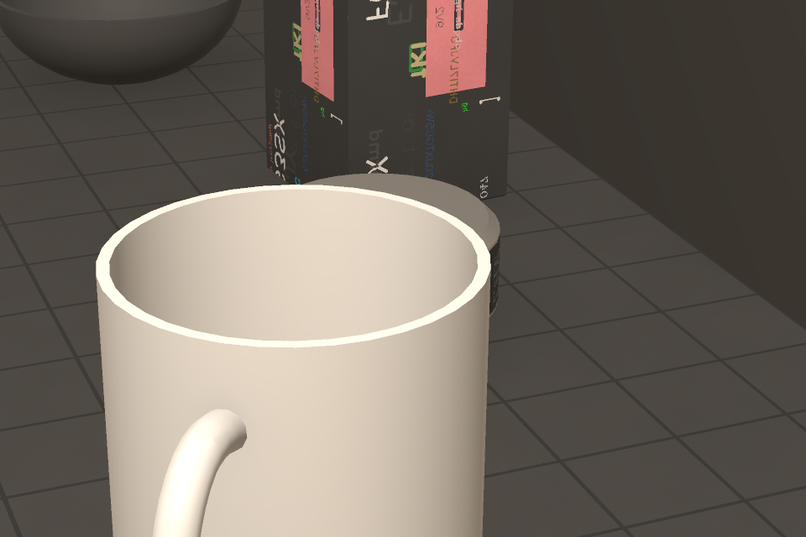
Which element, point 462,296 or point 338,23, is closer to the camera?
point 462,296

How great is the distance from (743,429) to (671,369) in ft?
0.142

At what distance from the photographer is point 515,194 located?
75.4 centimetres

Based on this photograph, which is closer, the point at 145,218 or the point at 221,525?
the point at 221,525

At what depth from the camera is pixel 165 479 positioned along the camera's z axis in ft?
1.244

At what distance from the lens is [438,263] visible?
1.503ft

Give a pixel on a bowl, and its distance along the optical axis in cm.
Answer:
(117,40), 83.1 cm

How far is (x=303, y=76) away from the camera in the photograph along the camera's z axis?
72.8 cm

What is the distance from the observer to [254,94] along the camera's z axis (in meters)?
0.862

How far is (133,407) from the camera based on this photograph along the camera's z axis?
413mm

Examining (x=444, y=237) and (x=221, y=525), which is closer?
(x=221, y=525)

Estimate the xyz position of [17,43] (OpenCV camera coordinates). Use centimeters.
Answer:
(-17.7, -10.3, 85.6)

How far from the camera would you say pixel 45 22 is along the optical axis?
2.725ft

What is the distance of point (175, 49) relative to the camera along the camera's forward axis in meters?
0.846

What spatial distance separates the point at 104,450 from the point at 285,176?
22.2cm

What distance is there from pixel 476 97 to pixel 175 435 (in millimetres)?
346

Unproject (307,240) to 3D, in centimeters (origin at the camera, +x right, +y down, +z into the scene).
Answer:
(-2.4, -0.7, 47.4)

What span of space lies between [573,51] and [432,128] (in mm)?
684
